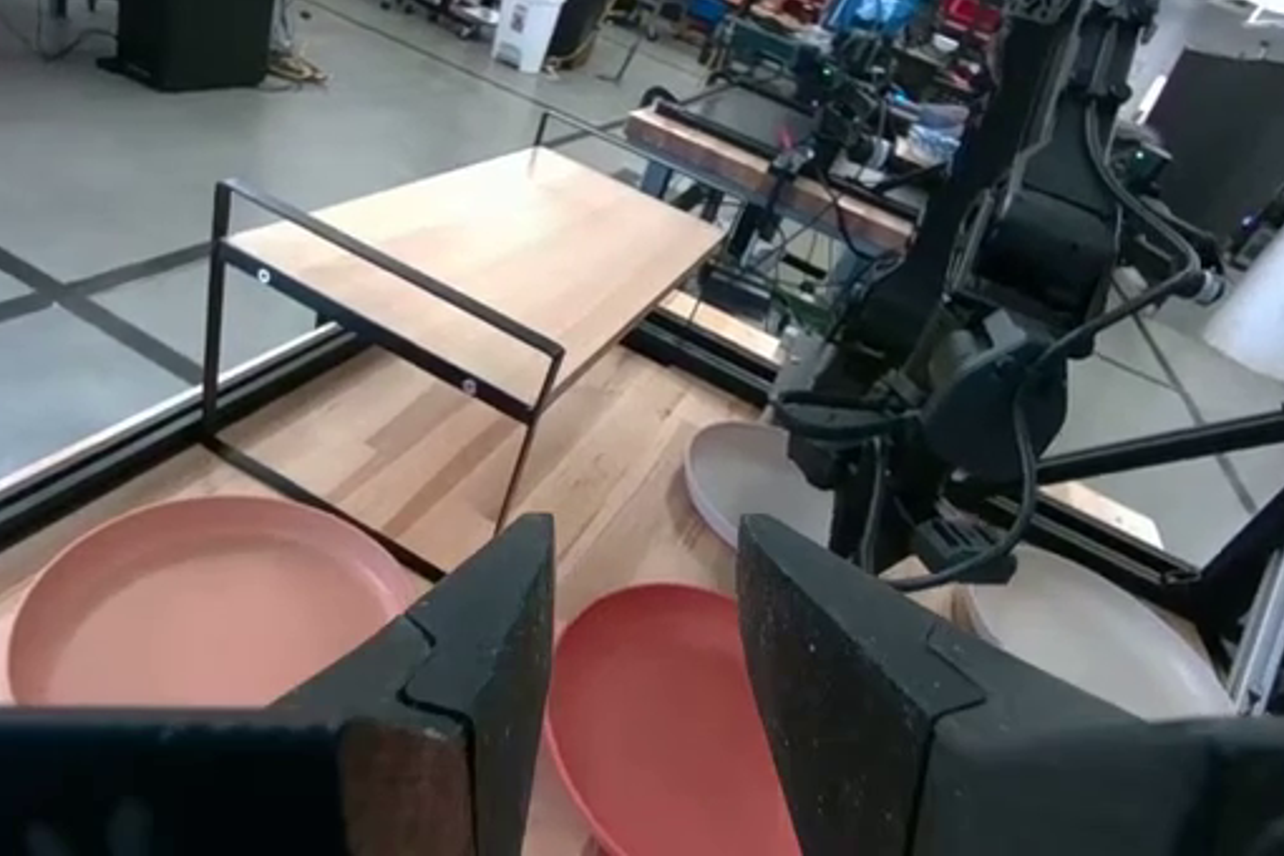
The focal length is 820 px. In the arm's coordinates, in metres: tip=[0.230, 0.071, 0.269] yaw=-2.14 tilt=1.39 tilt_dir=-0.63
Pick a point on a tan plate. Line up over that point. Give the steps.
Tan plate: at (205, 602)
Spot straight below the gripper: below the picture
Offset right in the picture ~ -0.129 m
Offset up in the picture ~ 0.225 m
Picture right, in the arm's axes = (cos(yaw), sin(yaw)) = (cos(-2.14), sin(-2.14)) = (-0.539, -0.842)
Picture up, in the arm's axes = (-sin(yaw), cos(yaw)) = (0.842, -0.539)
Move = offset right * picture right + offset up * picture up = -0.129 * (-0.539, -0.842) + 0.225 * (0.842, -0.539) = (0.259, -0.013) m
New position = tip + move = (0.230, 0.071) + (0.259, -0.013) = (0.489, 0.058) m
Length of the move = sqrt(0.259**2 + (-0.013)**2) = 0.259 m
Lined up before the move (within 0.02 m)? 0.259 >= 0.02, so no
